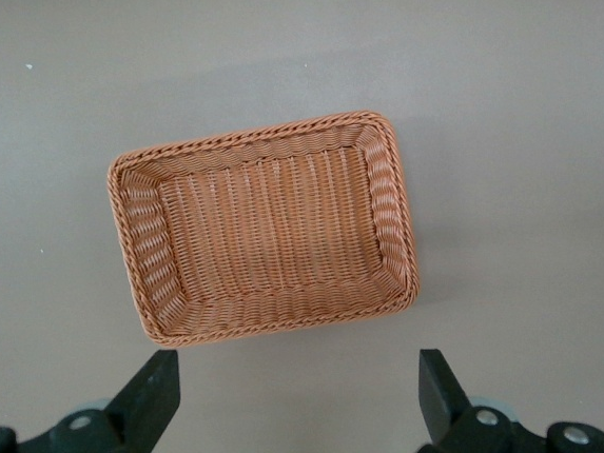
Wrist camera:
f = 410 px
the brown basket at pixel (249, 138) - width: 24.1 centimetres
